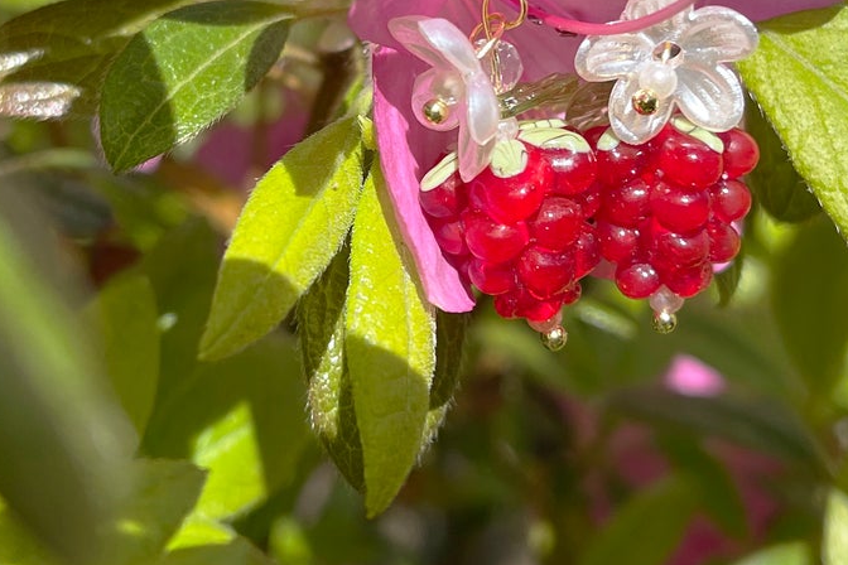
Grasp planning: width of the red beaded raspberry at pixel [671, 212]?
1.4cm
